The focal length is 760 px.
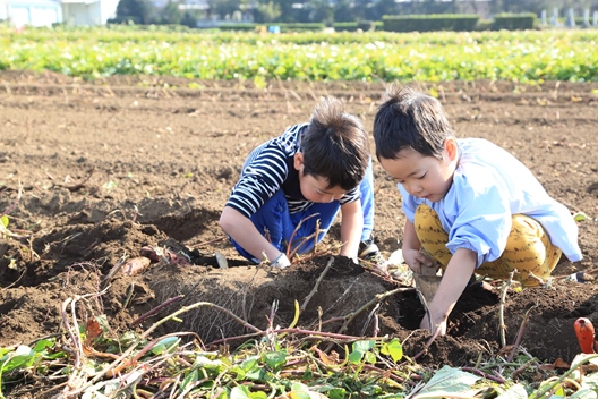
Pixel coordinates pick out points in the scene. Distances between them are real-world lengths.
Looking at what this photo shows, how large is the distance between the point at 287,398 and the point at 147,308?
3.08ft

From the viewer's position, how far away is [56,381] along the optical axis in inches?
95.3

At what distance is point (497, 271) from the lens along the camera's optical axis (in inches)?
121

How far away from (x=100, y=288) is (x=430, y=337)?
1.27 metres

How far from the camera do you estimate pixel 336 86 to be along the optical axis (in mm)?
11103

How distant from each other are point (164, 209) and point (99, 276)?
1445mm

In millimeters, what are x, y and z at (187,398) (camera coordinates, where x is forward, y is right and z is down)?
(2185, -321, 572)

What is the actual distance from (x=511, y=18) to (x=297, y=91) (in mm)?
30680

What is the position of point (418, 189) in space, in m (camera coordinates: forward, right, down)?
(2.69, 0.42, -0.03)

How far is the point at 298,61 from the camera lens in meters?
12.0

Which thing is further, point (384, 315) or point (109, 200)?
point (109, 200)

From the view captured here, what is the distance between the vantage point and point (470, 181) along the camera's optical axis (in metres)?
2.63

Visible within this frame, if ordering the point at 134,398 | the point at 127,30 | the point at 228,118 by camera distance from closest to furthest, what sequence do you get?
the point at 134,398
the point at 228,118
the point at 127,30

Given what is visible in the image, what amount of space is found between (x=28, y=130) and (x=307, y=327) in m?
5.38

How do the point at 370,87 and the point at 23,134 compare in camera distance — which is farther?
the point at 370,87

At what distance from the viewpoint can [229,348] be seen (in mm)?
2579

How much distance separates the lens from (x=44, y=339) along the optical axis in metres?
2.52

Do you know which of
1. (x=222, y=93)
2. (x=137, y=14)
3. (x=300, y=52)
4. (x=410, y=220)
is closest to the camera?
(x=410, y=220)

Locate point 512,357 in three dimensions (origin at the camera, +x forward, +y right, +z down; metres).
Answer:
(2.36, 0.66, 0.49)

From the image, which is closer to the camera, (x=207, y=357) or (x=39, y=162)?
(x=207, y=357)

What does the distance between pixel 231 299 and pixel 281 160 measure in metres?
0.81

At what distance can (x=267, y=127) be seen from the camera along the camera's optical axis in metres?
7.49

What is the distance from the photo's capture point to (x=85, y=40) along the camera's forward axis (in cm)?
2539
